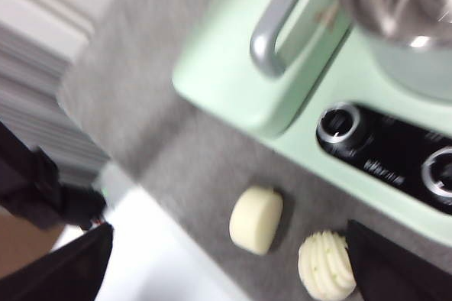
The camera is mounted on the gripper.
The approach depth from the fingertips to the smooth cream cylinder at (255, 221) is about 17.7 centimetres.
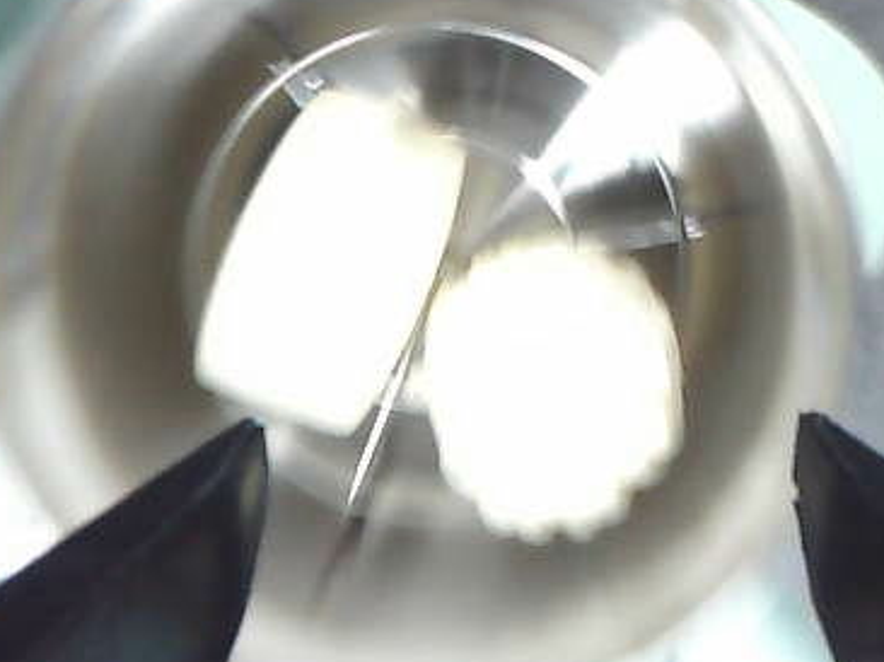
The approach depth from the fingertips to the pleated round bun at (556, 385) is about 7.3 centimetres.
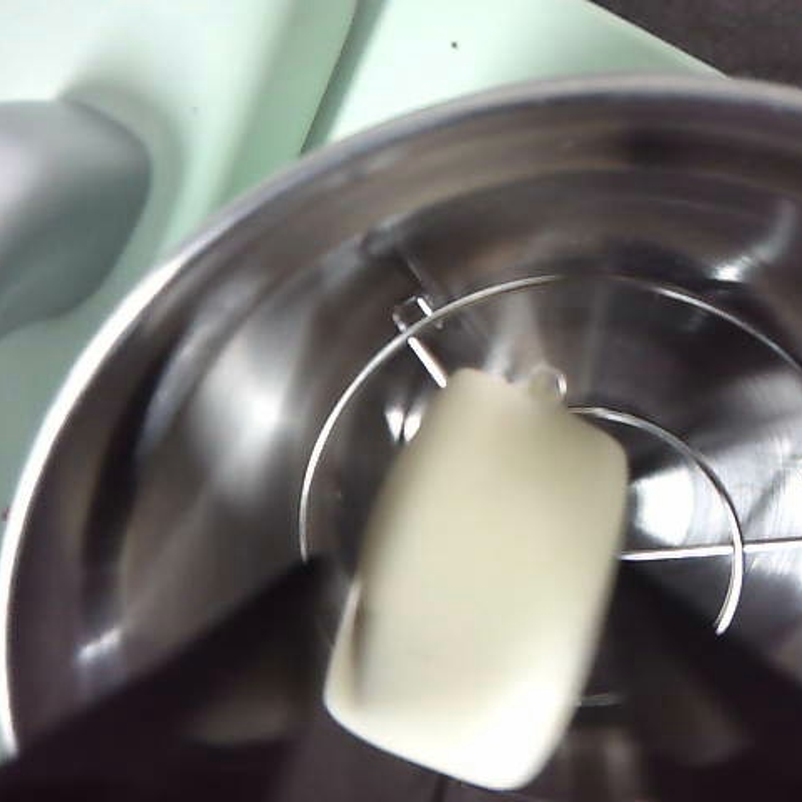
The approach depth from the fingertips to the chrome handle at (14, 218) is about 0.7 centimetres.
